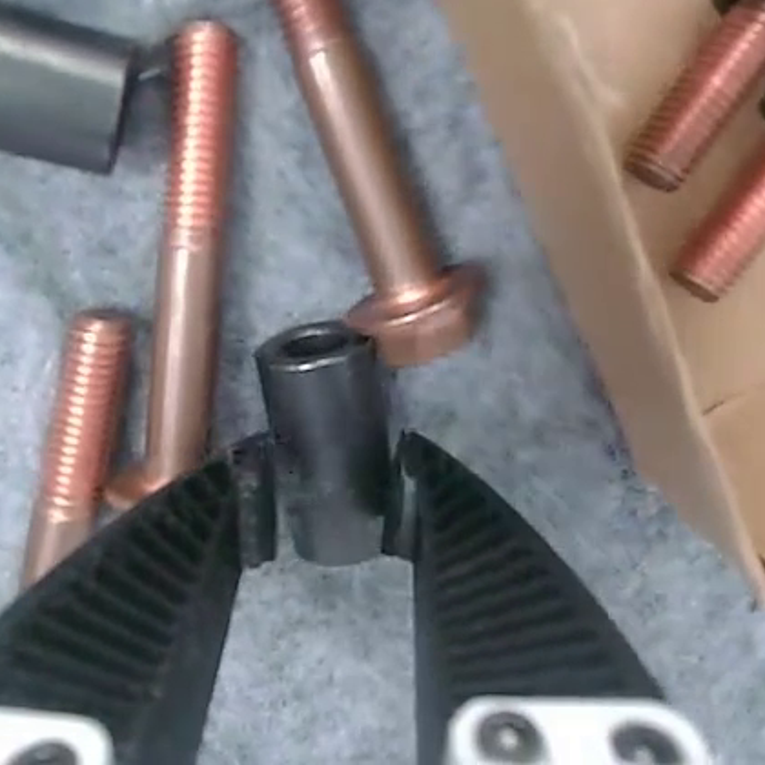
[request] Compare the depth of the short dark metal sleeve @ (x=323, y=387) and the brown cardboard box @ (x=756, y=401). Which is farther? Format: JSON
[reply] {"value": "brown cardboard box"}
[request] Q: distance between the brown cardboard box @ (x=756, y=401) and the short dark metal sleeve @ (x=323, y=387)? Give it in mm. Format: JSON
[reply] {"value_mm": 83}
